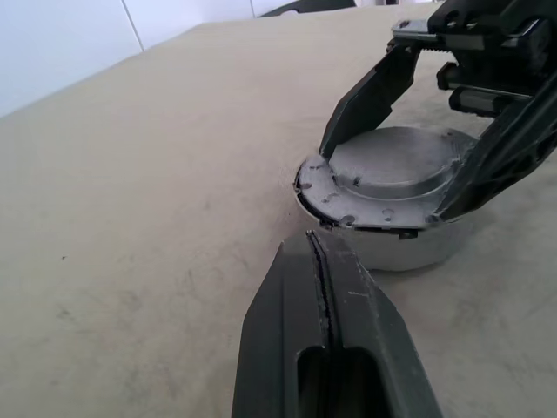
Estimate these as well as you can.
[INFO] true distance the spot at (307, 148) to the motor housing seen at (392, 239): 13 centimetres
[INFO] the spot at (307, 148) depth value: 25 centimetres
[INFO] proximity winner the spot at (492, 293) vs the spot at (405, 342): the spot at (405, 342)
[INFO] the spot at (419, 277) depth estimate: 15 centimetres
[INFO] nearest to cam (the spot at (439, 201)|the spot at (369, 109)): the spot at (439, 201)
